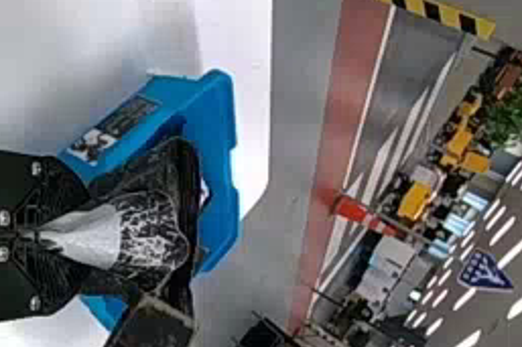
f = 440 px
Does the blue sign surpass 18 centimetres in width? yes
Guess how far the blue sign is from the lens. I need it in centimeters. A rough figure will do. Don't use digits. four hundred fifty centimetres
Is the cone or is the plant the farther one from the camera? the plant
